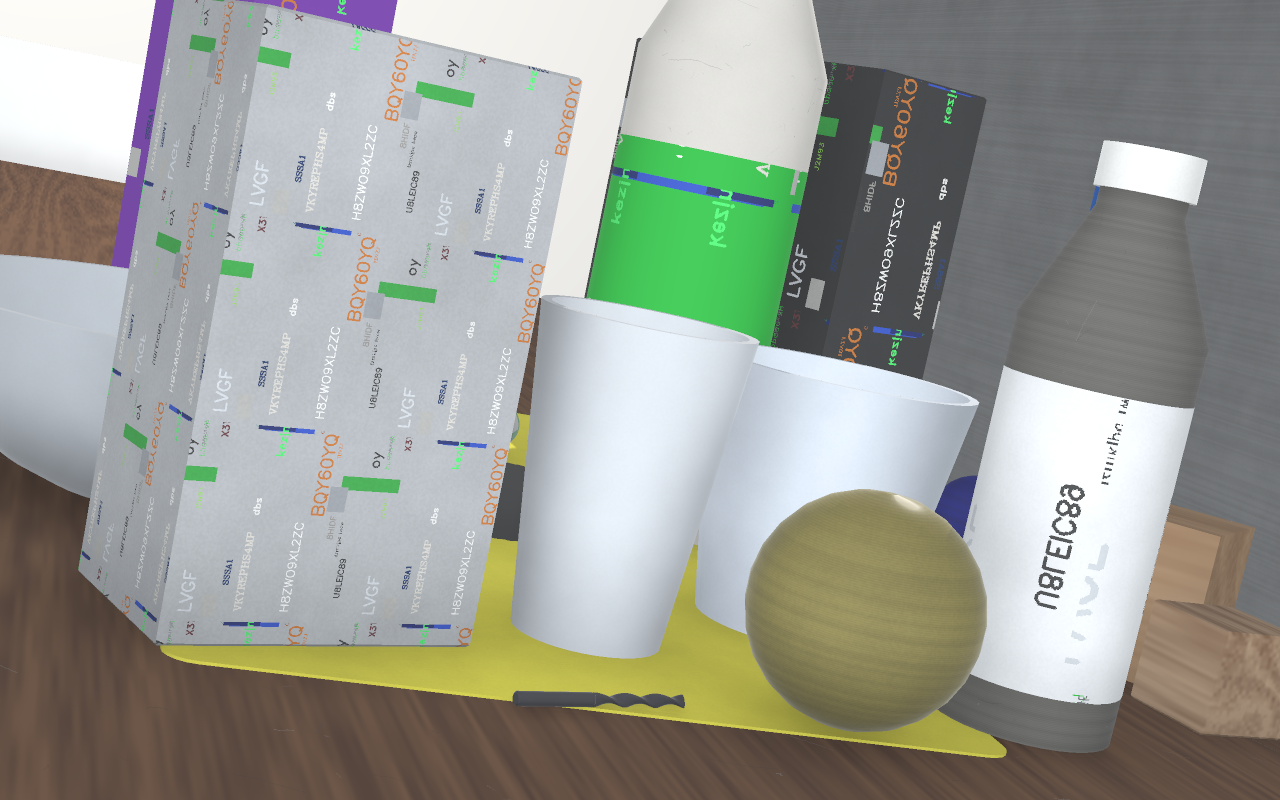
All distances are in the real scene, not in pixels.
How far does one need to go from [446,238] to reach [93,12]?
3256mm

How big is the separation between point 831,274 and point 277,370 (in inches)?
13.19

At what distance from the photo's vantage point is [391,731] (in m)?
0.42

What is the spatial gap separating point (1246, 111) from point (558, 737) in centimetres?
91.9

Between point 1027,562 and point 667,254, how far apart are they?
8.53 inches

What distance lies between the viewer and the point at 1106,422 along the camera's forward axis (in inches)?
19.81

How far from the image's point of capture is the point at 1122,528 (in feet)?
1.67

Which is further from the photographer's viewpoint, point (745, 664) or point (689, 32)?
point (689, 32)

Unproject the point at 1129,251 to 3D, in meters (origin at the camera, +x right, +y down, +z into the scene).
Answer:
(0.139, -0.042, 0.507)

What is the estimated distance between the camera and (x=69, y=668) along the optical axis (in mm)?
418

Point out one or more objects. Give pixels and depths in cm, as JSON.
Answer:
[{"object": "block", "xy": [1211, 670], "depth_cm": 57.0}, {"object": "ball", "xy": [865, 610], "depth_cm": 46.1}]

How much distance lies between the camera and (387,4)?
2.404ft

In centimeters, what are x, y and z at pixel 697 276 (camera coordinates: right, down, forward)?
(2.2, -4.7, 67.5)

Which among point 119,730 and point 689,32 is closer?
point 119,730

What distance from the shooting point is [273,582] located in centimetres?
45.8

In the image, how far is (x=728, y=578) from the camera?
0.58 metres

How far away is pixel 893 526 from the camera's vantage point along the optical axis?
47.2cm

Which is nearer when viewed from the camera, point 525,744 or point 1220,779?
point 525,744
